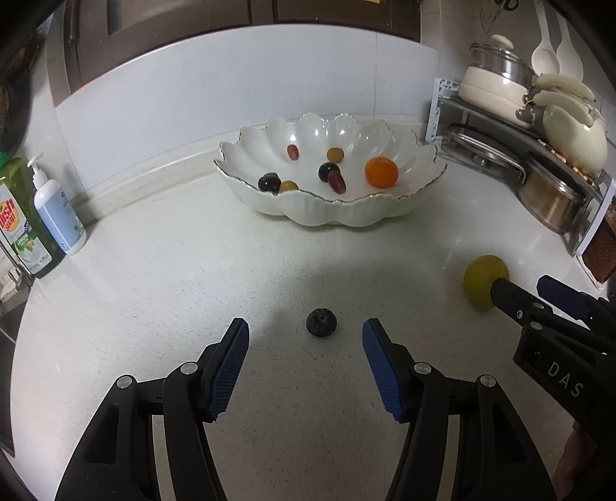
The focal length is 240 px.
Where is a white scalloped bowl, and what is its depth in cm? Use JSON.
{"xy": [347, 216], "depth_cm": 20.4}
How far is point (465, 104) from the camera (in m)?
0.300
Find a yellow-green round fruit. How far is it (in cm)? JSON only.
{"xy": [483, 279], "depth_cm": 15.9}
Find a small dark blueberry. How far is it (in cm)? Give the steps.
Pixel: (322, 323)
Endpoints: (305, 322), (337, 322)
Size in pixels = 337 - 305 = 32 px
Actual size ≈ 2.4 cm
Depth = focal length · actual size / size in pixels = 240 · 2.4 / 32 = 18.0 cm
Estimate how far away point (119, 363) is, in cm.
15.2
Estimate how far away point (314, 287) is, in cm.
20.5
